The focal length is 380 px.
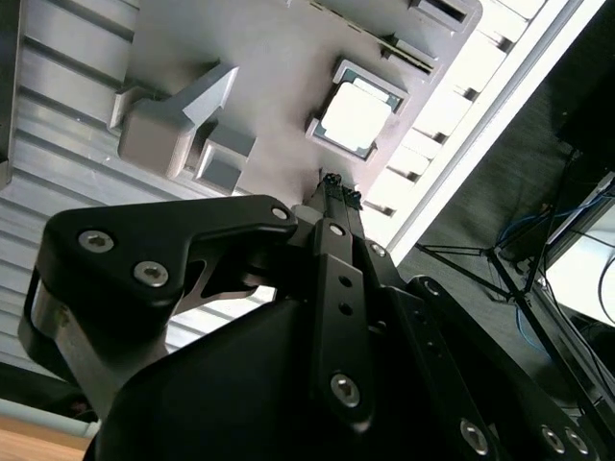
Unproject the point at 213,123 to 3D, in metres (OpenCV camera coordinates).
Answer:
(-0.075, -0.086, 0.310)

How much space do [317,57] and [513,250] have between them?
1314 mm

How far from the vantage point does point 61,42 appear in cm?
28.6

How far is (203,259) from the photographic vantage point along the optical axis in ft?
0.31

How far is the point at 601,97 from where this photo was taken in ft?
3.40

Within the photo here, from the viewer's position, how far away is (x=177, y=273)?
7.5 centimetres

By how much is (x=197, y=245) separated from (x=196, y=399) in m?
0.04

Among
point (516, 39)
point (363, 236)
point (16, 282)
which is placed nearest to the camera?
point (363, 236)

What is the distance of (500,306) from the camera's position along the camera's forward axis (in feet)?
5.03

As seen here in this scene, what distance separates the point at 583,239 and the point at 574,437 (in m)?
1.37

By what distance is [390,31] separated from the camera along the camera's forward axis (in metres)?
0.27

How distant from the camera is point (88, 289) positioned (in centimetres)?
6.8

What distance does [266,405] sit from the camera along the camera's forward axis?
62mm

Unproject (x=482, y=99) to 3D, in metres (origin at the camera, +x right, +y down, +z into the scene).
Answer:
(0.140, -0.102, 0.299)

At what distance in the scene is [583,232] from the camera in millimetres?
1165

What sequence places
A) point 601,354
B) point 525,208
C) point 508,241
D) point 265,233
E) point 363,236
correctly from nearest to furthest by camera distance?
point 265,233 → point 363,236 → point 508,241 → point 525,208 → point 601,354

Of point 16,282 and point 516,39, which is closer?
point 516,39

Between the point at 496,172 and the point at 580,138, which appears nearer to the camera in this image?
the point at 580,138

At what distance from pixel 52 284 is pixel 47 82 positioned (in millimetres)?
307

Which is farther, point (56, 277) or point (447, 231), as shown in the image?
point (447, 231)

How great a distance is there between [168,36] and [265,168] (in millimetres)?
123

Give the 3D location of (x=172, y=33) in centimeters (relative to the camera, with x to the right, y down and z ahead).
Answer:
(-9.7, -14.3, 27.6)

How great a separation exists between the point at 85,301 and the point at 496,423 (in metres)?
0.09
